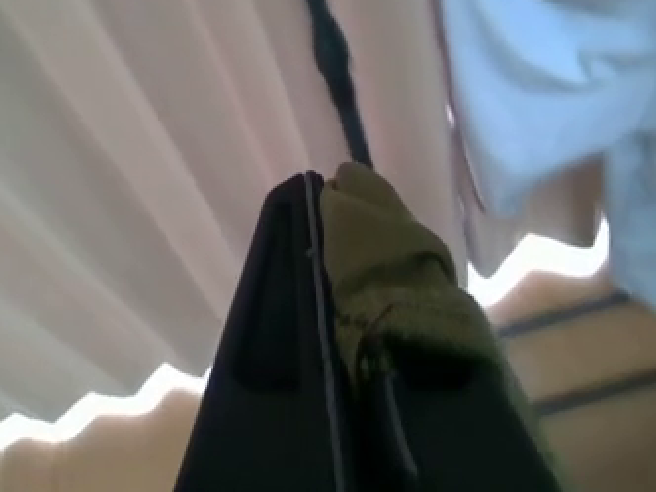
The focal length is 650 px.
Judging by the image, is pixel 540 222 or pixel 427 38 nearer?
pixel 427 38

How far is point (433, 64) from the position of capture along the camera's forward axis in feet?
2.78

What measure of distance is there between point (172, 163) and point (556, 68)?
50.1cm

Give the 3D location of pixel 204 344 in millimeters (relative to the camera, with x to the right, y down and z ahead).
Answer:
(-257, 200, 1329)

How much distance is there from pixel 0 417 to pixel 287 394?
1.49 metres

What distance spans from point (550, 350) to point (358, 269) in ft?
3.99

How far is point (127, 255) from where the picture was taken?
106.9 centimetres

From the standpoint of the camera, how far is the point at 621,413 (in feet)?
3.77

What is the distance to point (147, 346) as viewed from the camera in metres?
1.25

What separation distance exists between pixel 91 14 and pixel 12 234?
39.4cm

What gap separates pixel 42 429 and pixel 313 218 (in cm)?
150.6

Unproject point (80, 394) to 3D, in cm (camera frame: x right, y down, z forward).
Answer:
(-52.7, 31.3, 135.1)

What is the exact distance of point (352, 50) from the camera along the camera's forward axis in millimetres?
868

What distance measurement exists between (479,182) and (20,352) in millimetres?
872

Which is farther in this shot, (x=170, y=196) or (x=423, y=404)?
(x=170, y=196)

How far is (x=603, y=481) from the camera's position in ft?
3.60

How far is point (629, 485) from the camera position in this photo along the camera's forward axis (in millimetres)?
1087

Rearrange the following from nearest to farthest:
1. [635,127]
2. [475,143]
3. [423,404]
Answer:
[423,404]
[635,127]
[475,143]

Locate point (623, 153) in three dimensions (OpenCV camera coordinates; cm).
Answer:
(36.0, -11.6, 82.4)

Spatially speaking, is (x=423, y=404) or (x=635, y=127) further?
(x=635, y=127)

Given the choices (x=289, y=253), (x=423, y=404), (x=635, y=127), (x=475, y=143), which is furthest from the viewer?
(x=475, y=143)

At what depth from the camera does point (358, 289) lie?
0.322ft

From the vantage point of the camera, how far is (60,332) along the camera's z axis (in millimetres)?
1156
